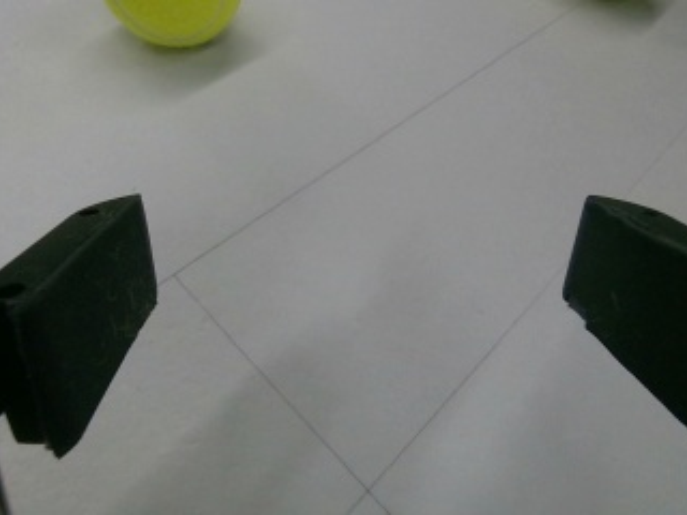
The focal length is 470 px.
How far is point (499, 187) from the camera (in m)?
0.194
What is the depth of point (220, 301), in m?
0.154
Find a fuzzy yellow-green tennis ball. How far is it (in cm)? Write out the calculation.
Pixel: (170, 22)
Edge pixels: (123, 23), (228, 23)
Apparent size = 228 - 123 = 105 px
True size ≈ 4.6 cm
Distance from the camera = focal length · true size / apparent size = 470 · 4.6 / 105 = 20.6 cm
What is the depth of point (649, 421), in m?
0.144
